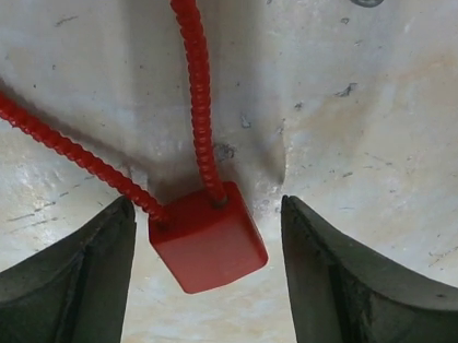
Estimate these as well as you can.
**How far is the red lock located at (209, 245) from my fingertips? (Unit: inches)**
0.6 in.

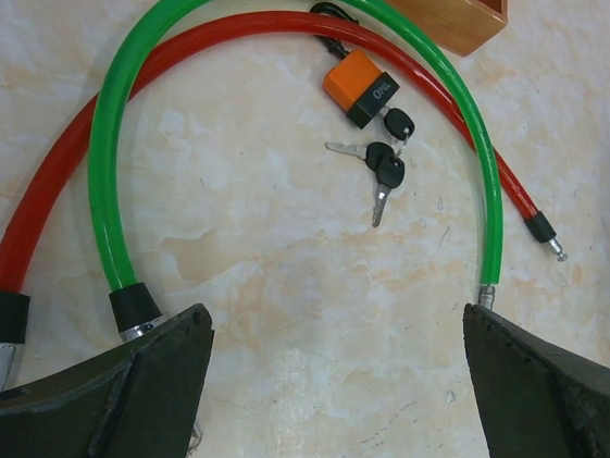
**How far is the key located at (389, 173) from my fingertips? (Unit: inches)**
7.0 in.

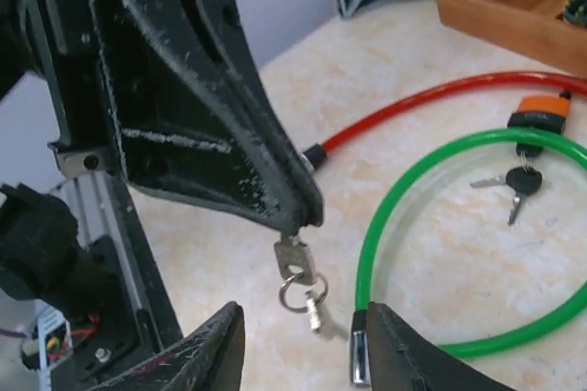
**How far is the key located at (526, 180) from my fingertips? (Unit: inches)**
12.0 in.

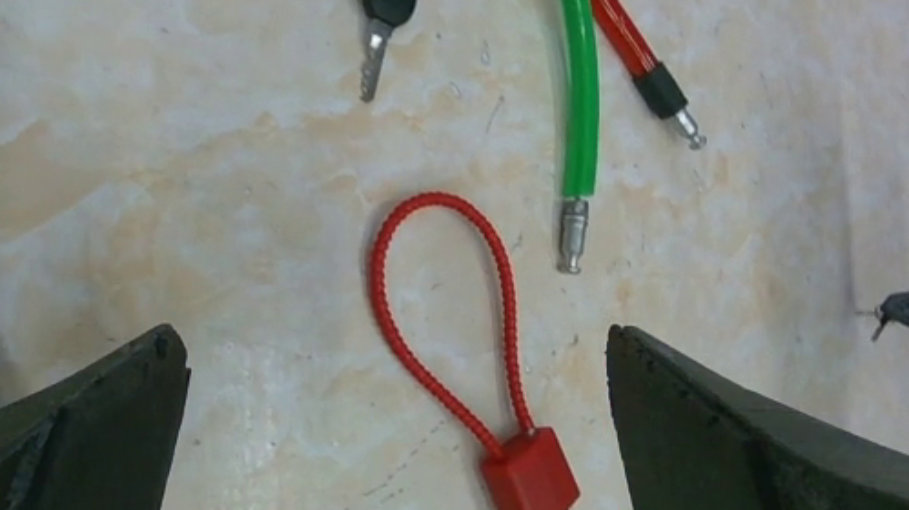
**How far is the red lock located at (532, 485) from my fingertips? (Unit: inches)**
5.8 in.

